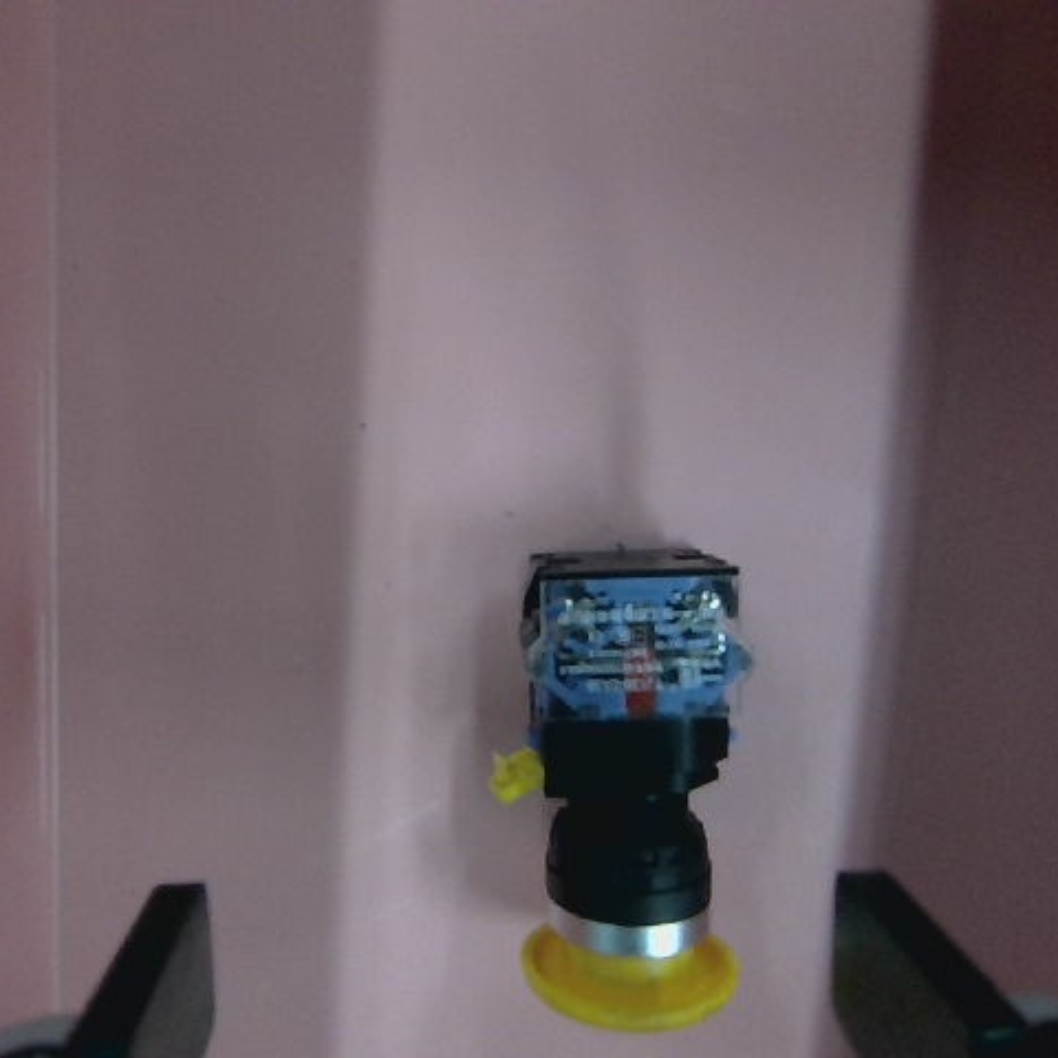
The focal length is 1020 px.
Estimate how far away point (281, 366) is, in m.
0.189
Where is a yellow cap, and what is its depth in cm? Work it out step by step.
Location: (622, 992)
Edge pixels: (526, 974), (734, 988)
Span in the image = √((734 − 526)² + (988 − 974)²) = 208 px
Real span ≈ 3.6 cm
Distance from the camera = focal length × real span / span in the image = 1020 × 3.6 / 208 = 17.7 cm
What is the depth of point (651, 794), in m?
0.170
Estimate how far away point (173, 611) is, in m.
0.195
